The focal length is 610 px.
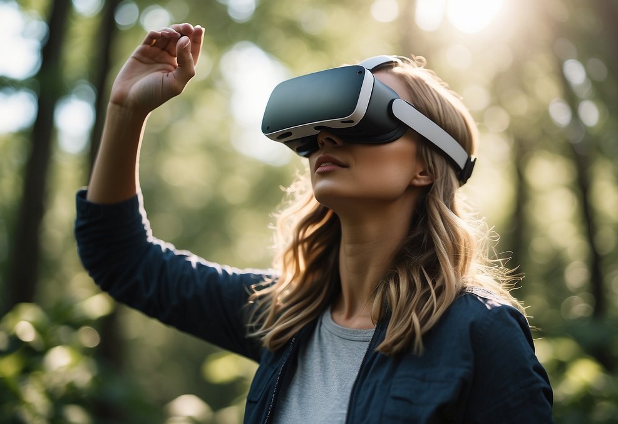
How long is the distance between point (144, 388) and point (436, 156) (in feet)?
19.2

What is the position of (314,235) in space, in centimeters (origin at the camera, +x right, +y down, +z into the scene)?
(2, 9, 237)

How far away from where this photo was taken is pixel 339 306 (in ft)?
7.16

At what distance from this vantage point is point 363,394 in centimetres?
175

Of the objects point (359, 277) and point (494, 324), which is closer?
point (494, 324)

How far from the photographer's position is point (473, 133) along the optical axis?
2206 millimetres

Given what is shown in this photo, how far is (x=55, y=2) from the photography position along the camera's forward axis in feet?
21.3

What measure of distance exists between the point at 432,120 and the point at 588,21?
9.43m

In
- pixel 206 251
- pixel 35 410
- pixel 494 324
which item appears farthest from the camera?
pixel 206 251

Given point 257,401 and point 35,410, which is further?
point 35,410

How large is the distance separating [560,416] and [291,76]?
338 inches

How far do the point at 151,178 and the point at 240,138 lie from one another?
286 centimetres

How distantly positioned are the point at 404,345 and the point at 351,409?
0.24 meters

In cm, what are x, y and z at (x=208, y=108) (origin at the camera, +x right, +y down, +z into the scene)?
(-236, -243, 1446)

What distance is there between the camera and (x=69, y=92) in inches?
264

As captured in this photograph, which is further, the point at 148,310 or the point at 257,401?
the point at 148,310

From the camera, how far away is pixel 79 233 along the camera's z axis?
2.33 m

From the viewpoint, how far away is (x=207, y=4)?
9137 millimetres

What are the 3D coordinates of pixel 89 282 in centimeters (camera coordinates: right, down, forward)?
(-359, 116, 1010)

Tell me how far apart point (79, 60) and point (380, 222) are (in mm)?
9184

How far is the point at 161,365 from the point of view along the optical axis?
21992 mm

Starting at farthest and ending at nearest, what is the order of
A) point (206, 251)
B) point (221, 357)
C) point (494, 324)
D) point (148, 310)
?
point (206, 251) → point (221, 357) → point (148, 310) → point (494, 324)

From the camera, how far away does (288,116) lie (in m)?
2.02
